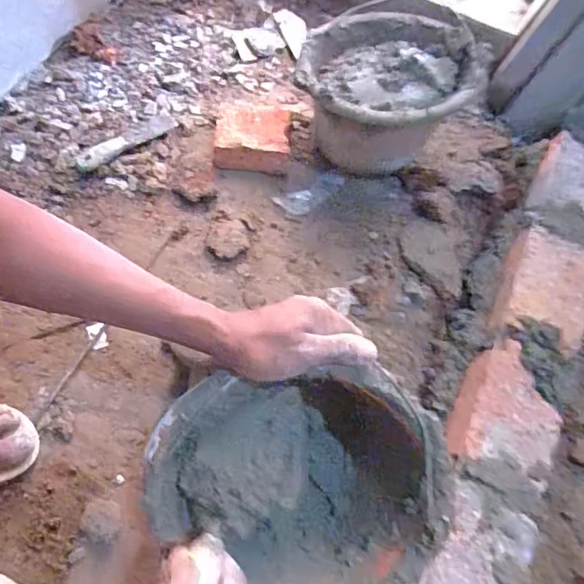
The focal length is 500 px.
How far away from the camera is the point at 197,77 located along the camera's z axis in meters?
0.901

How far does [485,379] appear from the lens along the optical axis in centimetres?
70.2

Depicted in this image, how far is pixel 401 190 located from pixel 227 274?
1.073 ft

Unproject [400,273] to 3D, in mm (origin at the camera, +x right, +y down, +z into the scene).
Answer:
(149, -29, 785)

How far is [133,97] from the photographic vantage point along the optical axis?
83.7 centimetres

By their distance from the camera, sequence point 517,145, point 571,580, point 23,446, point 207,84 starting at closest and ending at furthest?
point 23,446, point 571,580, point 207,84, point 517,145

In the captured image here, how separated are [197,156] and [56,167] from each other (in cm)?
23.0

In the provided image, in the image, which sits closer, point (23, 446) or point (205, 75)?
point (23, 446)

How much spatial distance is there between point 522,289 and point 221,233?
42.5 cm

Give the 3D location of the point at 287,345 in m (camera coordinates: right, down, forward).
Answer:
(-0.007, 0.040, 0.395)

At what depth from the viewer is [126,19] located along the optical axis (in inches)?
36.93

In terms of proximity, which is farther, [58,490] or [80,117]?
[80,117]

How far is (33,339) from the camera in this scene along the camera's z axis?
61.9 cm

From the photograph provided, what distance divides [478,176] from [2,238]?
0.757 meters

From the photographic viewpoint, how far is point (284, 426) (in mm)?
445

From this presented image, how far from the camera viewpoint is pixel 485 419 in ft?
2.184

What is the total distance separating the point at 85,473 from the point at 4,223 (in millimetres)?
356

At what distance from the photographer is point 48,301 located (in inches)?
14.56

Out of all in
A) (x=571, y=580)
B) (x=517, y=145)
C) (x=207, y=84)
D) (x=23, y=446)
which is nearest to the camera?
(x=23, y=446)

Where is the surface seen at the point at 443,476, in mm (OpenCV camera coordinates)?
(121, 155, 467)

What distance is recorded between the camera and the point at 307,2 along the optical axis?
3.462ft

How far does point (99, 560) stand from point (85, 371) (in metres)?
0.220
